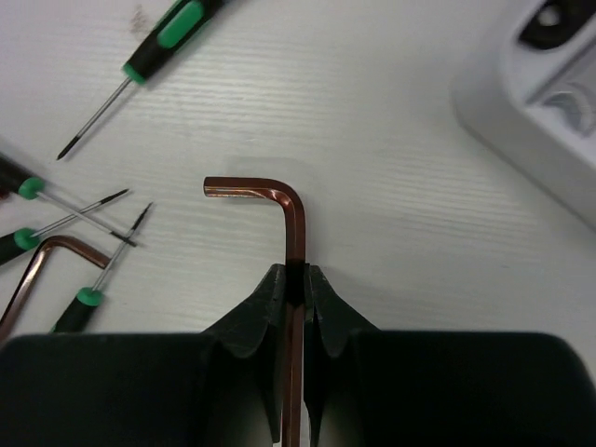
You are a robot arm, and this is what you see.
- estimated depth of the reddish-brown L-shaped hex key at pixel (296, 224) (centimeters): 14.7
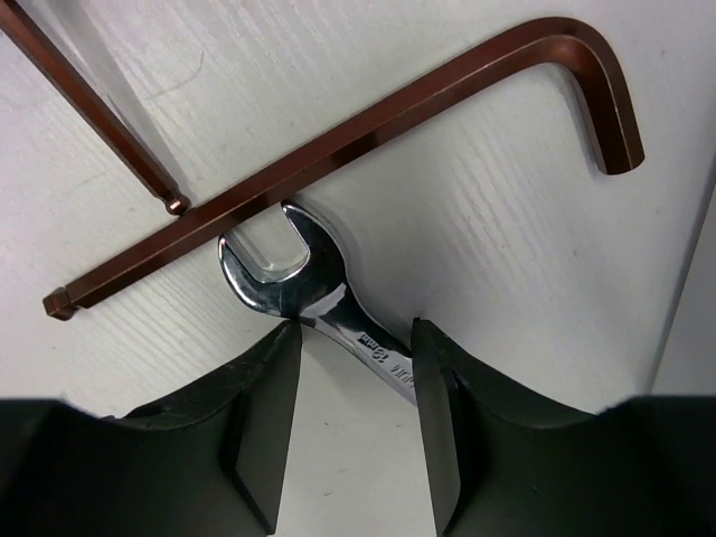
- estimated depth of the silver wrench at pixel (293, 285) (centimeters): 13.6
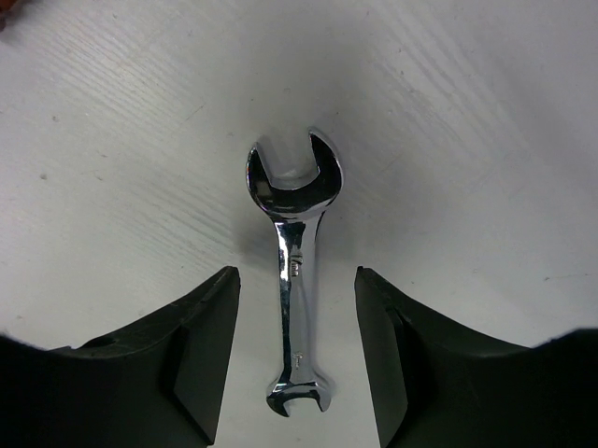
- estimated depth of the spot at (226, 224) (centimeters): 14.4
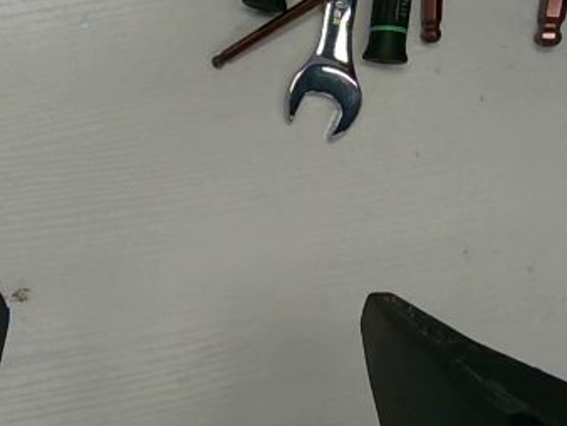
- estimated depth of the spot at (341, 136) (centimeters): 30.6
